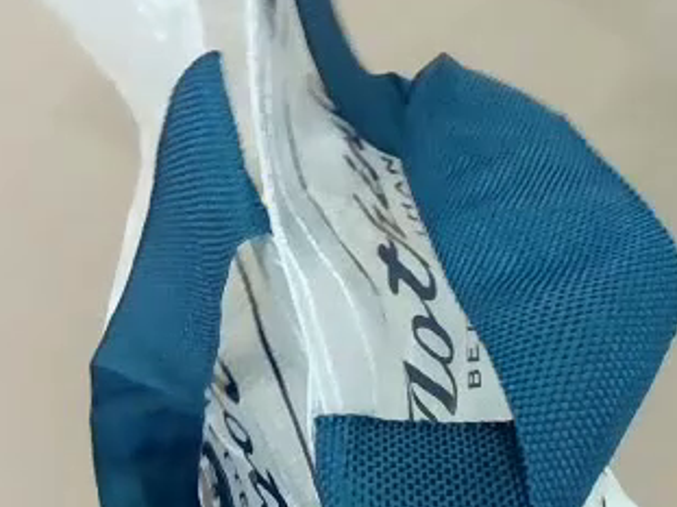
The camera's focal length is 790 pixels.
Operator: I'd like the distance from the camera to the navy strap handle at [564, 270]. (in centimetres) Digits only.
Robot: 11.6
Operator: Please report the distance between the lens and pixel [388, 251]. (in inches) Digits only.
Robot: 4.9
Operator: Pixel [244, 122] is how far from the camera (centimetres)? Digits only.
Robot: 12.0
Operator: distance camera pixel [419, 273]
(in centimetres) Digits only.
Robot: 12.3
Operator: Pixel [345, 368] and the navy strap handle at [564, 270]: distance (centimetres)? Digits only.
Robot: 3.7
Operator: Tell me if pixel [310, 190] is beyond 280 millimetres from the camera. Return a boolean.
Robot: false
